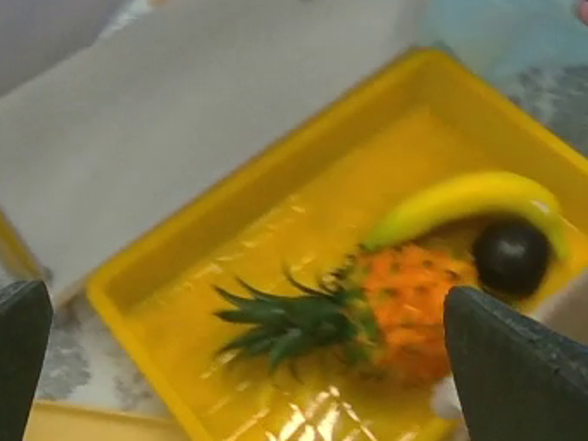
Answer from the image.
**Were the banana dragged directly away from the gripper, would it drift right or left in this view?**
Right

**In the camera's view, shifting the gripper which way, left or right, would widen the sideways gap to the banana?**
Left

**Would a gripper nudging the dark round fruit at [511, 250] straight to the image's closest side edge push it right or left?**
Right

